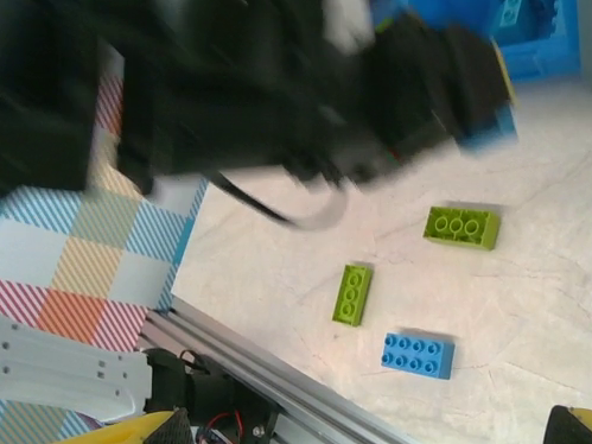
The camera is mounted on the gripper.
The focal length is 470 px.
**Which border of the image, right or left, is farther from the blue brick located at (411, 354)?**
left

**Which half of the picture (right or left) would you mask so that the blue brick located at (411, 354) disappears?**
right

